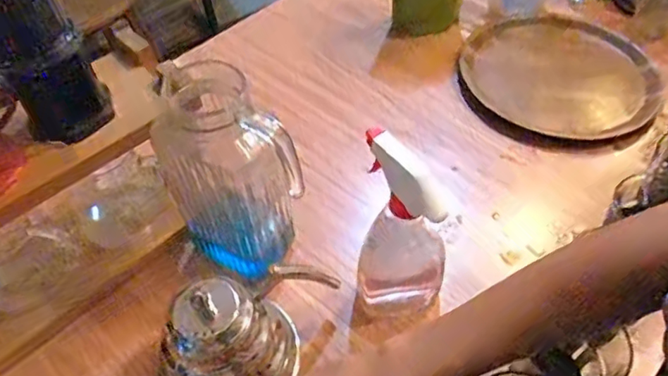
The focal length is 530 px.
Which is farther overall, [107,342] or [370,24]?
[370,24]

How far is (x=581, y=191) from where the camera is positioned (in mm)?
701

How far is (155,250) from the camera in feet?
2.05

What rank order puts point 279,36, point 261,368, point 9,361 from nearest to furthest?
1. point 261,368
2. point 9,361
3. point 279,36

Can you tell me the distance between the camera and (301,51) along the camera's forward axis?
3.043 ft

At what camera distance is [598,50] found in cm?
84.3

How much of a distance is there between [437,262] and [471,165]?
23.1cm

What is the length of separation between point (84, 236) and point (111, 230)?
30 mm

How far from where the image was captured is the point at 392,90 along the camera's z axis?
0.83m

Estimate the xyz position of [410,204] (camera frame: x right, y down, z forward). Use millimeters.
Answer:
(65, 14, 458)

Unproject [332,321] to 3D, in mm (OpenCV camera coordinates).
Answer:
(-1, 150, 599)

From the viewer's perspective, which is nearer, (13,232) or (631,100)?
(13,232)

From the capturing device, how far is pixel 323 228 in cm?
68.3

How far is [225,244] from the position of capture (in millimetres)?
596

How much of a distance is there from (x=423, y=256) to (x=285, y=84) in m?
0.43

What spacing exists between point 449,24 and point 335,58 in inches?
8.28

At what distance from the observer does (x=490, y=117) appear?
30.44 inches

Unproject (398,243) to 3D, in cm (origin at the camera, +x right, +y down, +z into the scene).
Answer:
(6.4, 5.5, 53.3)

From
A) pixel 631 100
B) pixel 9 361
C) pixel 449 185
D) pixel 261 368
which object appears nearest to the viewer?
pixel 261 368

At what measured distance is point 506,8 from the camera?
3.109 feet

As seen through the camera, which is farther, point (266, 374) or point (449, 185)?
point (449, 185)

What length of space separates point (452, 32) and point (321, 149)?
0.34 metres

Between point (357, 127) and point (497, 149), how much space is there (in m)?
0.20
